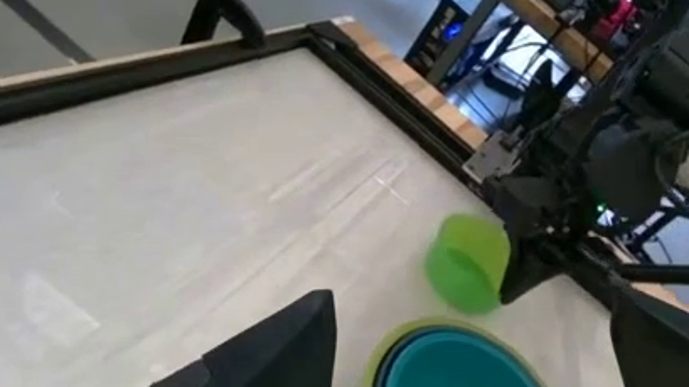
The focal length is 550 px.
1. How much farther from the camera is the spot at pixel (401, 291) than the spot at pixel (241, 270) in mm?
approx. 77 millimetres
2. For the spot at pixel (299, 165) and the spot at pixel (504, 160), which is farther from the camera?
the spot at pixel (504, 160)
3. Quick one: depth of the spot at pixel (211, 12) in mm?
approx. 695 millimetres
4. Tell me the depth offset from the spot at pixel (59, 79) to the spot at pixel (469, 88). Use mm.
approx. 2217 millimetres
